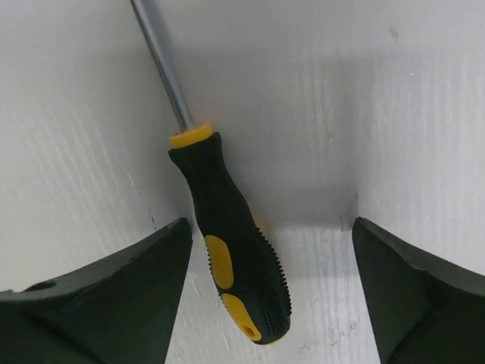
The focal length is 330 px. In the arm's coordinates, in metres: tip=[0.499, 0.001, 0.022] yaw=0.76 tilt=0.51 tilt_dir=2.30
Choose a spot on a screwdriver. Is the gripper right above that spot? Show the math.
Screwdriver: at (247, 271)
Where the gripper would land: (273, 219)
Offset right in the picture ≈ -0.011 m
Offset up in the picture ≈ -0.010 m
Picture right, in the arm's axes = (cos(yaw), sin(yaw)) = (cos(0.76), sin(0.76)) = (0.725, 0.689)
Picture up, in the arm's axes = (-sin(yaw), cos(yaw)) = (-0.689, 0.725)
Move = offset right × picture right + offset up × picture up = -0.011 × (0.725, 0.689) + (-0.010) × (-0.689, 0.725) = (-0.001, -0.015) m
Goal = tip + move = (0.499, 0.001) + (-0.001, -0.015) = (0.498, -0.014) m
Length of the move = √((-0.001)² + (-0.015)²) = 0.015 m
Lined up (within 0.02 m)? 0.015 < 0.02, so yes
